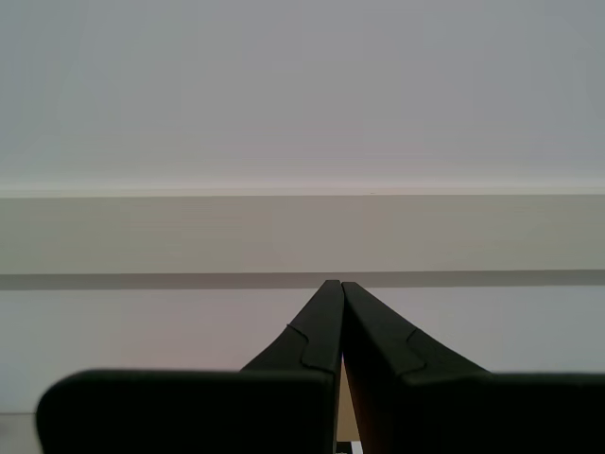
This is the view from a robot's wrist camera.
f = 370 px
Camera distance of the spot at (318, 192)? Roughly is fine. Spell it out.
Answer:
forty-one centimetres
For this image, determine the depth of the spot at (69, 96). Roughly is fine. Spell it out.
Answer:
thirty-nine centimetres
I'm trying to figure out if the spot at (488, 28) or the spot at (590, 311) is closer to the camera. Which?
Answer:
the spot at (488, 28)
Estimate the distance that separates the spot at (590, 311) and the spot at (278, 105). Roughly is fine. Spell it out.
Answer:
forty-seven centimetres
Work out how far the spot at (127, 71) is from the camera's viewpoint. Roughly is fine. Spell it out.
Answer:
thirty-eight centimetres
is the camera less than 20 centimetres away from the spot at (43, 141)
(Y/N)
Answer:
N
